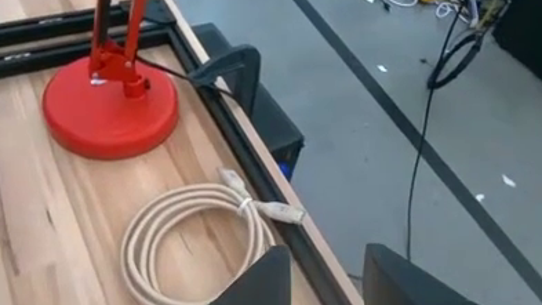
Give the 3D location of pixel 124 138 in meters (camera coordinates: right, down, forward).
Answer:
(-0.156, -0.014, 0.489)

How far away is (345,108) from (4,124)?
1.45 metres

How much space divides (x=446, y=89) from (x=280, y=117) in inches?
48.44

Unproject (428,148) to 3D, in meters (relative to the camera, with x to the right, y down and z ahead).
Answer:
(0.623, -0.015, 1.751)

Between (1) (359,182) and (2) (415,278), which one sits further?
(1) (359,182)

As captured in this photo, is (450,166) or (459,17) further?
(459,17)

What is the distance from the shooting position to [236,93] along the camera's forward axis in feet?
2.00

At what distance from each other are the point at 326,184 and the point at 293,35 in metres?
0.81

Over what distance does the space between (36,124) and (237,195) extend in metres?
0.24

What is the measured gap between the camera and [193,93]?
22.71 inches

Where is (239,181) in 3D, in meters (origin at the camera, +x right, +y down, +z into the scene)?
(-0.033, 0.031, 0.479)

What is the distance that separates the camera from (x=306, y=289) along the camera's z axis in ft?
1.43

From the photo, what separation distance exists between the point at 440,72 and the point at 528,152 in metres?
0.51

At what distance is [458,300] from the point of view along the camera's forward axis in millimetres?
73

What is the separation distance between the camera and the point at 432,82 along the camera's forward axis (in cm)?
195.1

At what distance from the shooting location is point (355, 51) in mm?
2057

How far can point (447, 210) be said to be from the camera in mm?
1576

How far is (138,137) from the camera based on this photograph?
49.4 cm

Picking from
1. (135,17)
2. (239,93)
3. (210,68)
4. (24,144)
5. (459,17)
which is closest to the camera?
(135,17)

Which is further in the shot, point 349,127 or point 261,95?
point 349,127

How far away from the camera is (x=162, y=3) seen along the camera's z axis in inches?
25.28

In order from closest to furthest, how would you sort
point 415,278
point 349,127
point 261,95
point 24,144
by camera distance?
point 415,278, point 24,144, point 261,95, point 349,127

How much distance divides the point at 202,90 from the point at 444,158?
1399 mm
